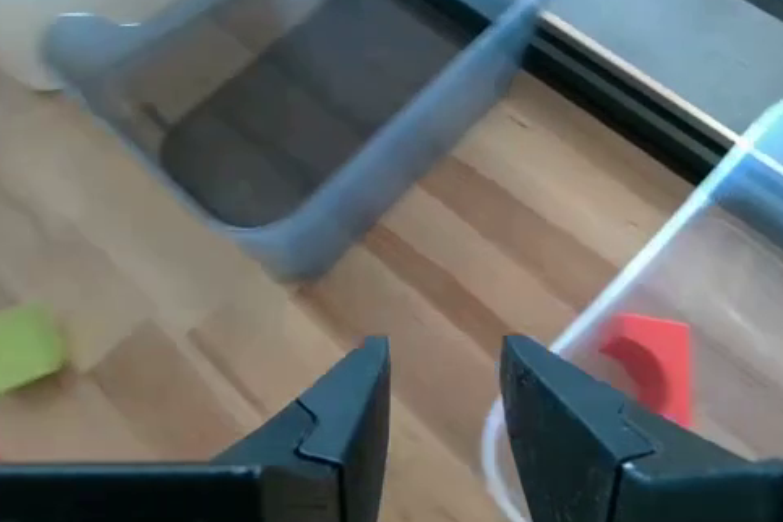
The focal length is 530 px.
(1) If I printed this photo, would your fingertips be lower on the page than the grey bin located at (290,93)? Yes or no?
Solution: Yes
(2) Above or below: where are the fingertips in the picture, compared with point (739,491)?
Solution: Above
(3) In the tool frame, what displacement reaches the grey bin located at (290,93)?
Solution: 7.2 centimetres to the left, 4.3 centimetres up, 21.4 centimetres forward
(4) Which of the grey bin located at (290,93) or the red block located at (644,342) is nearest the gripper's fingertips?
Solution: The red block
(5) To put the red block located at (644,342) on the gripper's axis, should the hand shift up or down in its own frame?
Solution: Down
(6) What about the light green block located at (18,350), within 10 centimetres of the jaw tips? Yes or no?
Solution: No
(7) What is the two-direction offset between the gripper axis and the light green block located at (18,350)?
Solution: 17.9 centimetres to the left, 6.0 centimetres down
